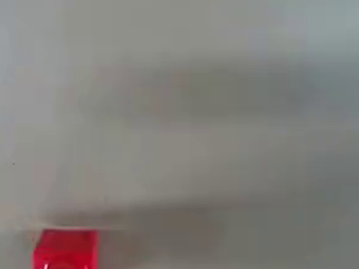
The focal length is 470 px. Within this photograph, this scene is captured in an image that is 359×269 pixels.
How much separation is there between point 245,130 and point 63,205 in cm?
10.4

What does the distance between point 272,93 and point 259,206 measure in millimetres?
61

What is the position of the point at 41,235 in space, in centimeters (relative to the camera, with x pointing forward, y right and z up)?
(24.5, -7.4, -5.4)

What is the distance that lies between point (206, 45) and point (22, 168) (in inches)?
4.53

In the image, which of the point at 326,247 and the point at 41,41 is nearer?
the point at 41,41

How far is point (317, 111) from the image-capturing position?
260mm

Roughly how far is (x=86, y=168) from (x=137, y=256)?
56mm

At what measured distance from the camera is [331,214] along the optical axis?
0.877 feet

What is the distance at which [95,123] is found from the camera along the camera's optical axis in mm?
244

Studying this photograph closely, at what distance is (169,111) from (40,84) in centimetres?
6.8

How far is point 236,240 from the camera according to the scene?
0.860 ft

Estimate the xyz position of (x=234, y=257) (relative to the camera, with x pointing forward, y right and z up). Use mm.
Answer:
(263, 29, -67)

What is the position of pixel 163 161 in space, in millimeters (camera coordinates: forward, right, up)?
(252, -9, -14)

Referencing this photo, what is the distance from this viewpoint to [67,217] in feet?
0.812

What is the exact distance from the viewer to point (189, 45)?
247 mm

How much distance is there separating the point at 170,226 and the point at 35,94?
100 mm

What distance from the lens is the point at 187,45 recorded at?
0.247m

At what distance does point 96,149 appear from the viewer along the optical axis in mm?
246

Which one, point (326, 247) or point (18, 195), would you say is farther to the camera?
point (326, 247)

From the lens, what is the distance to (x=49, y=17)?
0.235 meters
